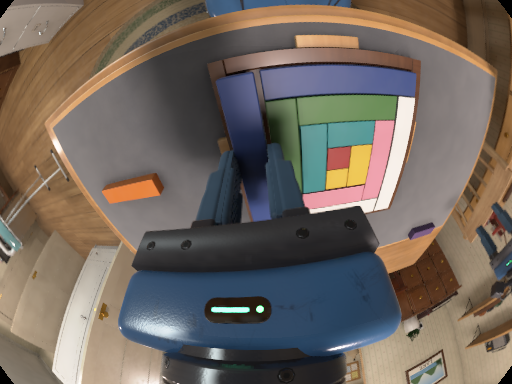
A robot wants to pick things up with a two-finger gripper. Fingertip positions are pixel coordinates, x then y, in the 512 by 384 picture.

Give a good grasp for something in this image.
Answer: [[123, 173], [139, 200]]

